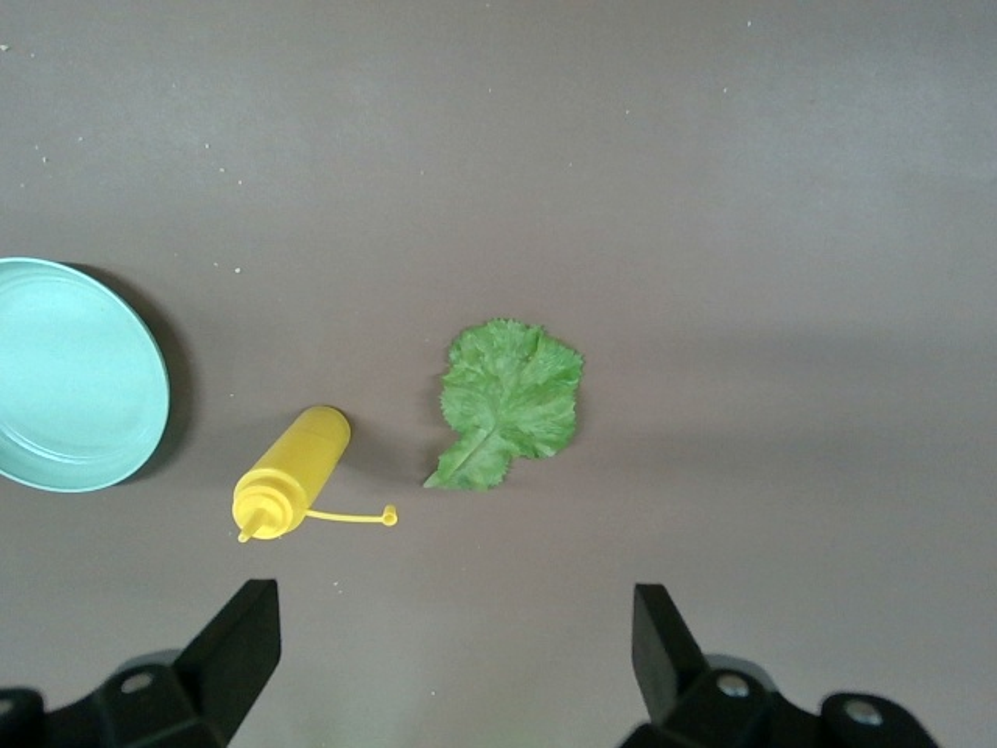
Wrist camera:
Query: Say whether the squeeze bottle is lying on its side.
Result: Yes, the squeeze bottle is lying on its side.
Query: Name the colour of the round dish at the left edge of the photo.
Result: Light turquoise
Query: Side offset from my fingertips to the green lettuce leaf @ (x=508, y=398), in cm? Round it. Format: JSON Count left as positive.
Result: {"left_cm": -2}
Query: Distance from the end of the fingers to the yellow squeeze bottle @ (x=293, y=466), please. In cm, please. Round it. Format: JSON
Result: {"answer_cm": 27}
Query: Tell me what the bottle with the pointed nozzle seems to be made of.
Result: It seems to be made of plastic.
